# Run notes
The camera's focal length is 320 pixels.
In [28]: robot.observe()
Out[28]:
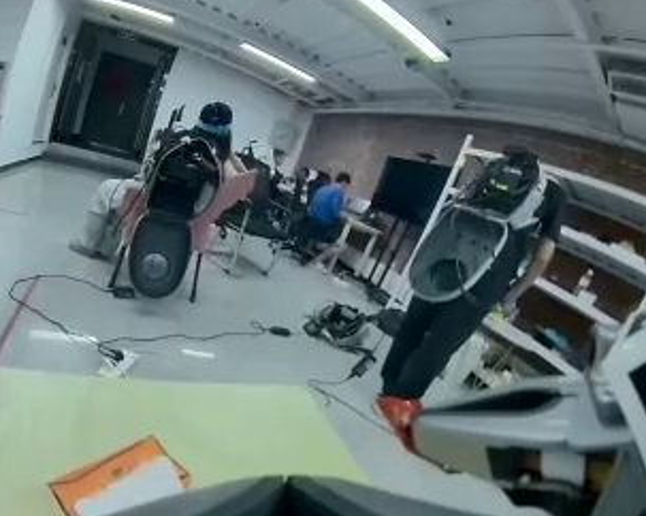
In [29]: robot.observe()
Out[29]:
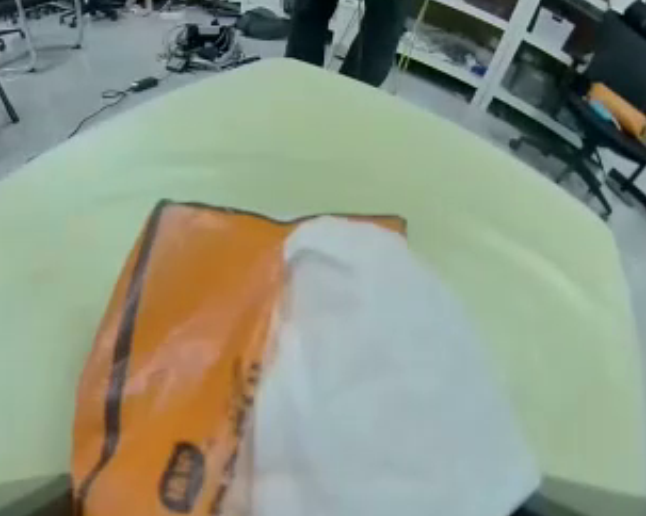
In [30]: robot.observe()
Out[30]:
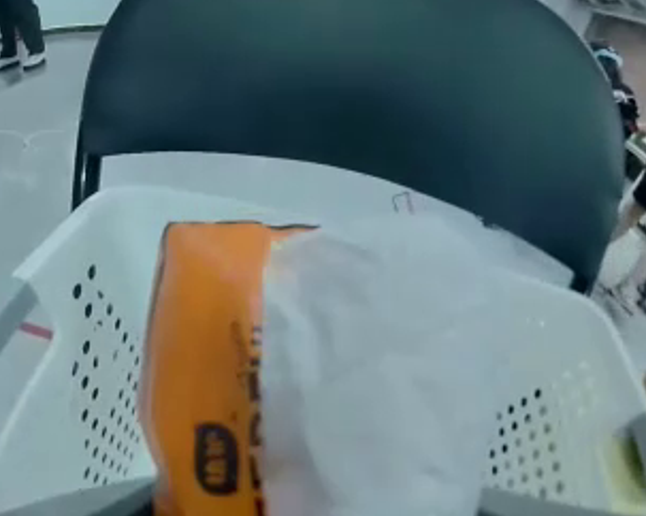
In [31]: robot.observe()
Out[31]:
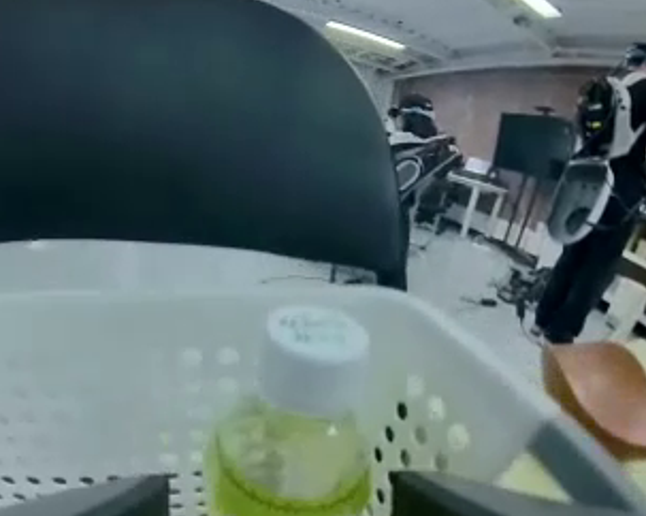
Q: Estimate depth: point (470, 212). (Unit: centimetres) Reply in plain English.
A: Maybe 403 centimeters.
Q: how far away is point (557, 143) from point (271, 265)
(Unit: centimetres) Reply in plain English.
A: My estimate is 349 centimeters.
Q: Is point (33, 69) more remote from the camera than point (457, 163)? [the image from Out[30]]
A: yes
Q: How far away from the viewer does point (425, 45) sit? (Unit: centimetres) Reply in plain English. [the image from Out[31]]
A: Close to 489 centimeters.
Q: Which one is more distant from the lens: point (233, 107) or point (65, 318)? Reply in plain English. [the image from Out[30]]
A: Farther: point (233, 107)
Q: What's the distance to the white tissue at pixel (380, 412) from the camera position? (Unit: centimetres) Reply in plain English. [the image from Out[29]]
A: Looks like 6 centimeters.
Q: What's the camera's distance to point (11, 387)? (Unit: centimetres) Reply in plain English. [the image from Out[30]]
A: It's about 54 centimeters away.
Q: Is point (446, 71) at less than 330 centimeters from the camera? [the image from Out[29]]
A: yes
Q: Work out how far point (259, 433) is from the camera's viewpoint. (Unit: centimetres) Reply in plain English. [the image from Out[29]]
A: Looks like 6 centimeters.
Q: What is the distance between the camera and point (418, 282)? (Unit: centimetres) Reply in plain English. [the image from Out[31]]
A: Close to 212 centimeters.
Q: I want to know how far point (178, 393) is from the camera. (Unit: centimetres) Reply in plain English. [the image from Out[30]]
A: It's about 7 centimeters away.
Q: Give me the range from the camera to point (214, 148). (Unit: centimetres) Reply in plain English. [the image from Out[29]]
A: Close to 23 centimeters.
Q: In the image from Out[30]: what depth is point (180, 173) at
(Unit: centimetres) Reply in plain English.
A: I'd estimate 24 centimeters.
